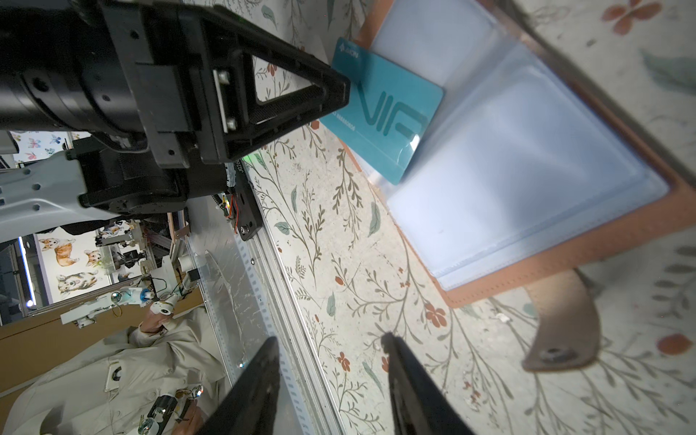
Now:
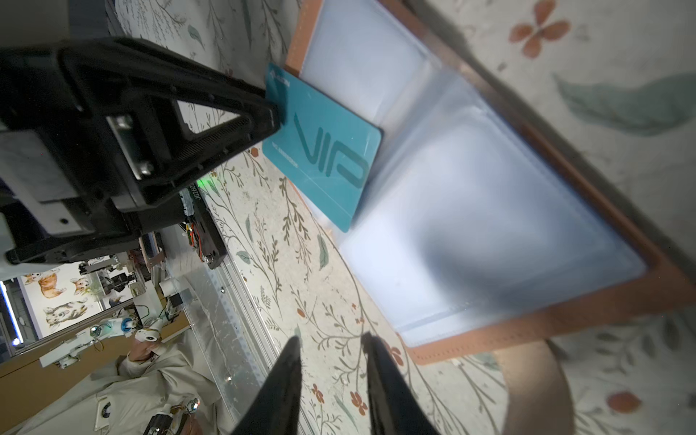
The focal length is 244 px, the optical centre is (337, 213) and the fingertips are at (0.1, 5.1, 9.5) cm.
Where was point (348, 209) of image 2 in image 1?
[401, 162]
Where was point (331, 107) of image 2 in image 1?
[397, 72]
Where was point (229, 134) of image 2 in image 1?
[301, 104]
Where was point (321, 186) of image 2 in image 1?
[376, 144]
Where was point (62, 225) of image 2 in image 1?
[169, 156]
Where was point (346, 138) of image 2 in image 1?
[408, 98]
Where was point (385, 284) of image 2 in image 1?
[427, 233]
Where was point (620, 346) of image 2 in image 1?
[677, 291]
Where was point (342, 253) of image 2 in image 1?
[393, 215]
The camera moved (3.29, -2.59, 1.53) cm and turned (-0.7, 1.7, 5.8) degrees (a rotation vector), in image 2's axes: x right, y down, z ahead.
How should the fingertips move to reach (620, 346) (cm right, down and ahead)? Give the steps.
In image 1: (677, 291)
Lens distortion: small
With the camera's turn undone = (677, 291) rotated by (0.7, -1.7, -5.8) degrees = (661, 252)
Shift in y = 252 - 346 = -94 px
Pixels from centre = 252 - 213 = 39 px
Depth = (focal length * move down - pixels from centre * move ahead) / shift = (244 * (-2.59) - 39 * 1.53) / (-94) = (-631.96 - 59.67) / (-94) = -691.63 / (-94) = 7.4 cm
Right of the camera ~ 8.6 cm
Down from the camera ~ 3.7 cm
From the fingertips = (right, down, depth) - fingertips = (8.6, 3.7, 7.4) - (0.1, 5.1, 9.5) = (8.5, -1.4, -2.1) cm
Between the fingers? no
